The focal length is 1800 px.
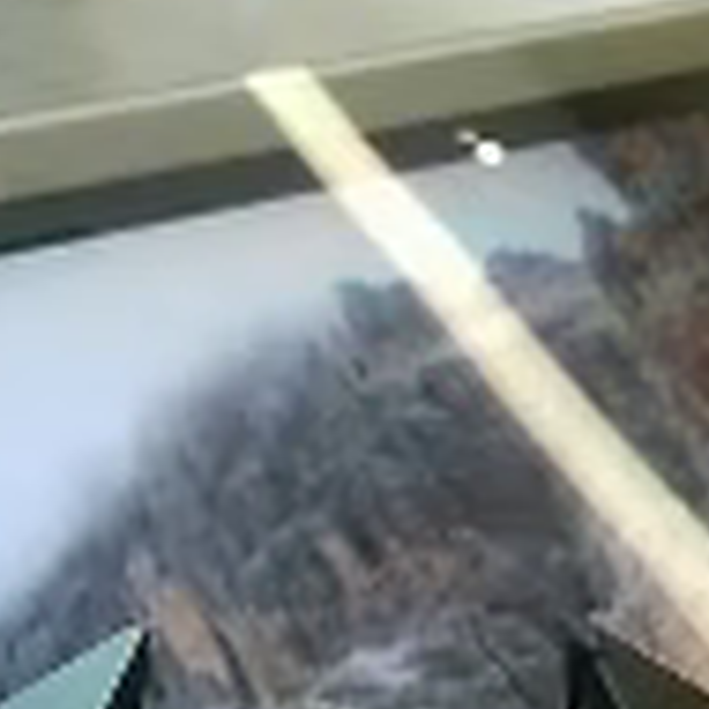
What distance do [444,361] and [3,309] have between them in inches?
9.10

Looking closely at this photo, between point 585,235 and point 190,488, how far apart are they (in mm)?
323

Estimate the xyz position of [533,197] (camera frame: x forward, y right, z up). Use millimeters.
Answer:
(1071, 106, 93)

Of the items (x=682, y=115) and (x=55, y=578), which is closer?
(x=55, y=578)

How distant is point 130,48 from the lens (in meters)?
1.13

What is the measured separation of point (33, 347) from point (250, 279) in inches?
5.13

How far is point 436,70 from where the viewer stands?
116.0 centimetres

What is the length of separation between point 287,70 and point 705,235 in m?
0.28

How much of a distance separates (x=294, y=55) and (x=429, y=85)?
0.09 m

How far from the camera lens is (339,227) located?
1.02 m

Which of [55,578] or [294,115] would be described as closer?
[55,578]

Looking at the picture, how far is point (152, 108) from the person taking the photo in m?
1.08

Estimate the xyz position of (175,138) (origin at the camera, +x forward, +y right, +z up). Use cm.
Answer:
(106.2, -10.6, 12.8)

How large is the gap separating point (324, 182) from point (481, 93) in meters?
0.15

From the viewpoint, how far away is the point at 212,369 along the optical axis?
0.91m

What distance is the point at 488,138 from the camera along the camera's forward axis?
1.11 metres

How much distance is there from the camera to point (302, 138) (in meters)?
1.08

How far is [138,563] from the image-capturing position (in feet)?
2.64

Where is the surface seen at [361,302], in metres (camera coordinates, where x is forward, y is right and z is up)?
(0.973, 0.004, 0.028)

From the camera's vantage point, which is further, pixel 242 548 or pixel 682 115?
pixel 682 115

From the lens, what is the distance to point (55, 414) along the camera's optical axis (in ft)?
2.86
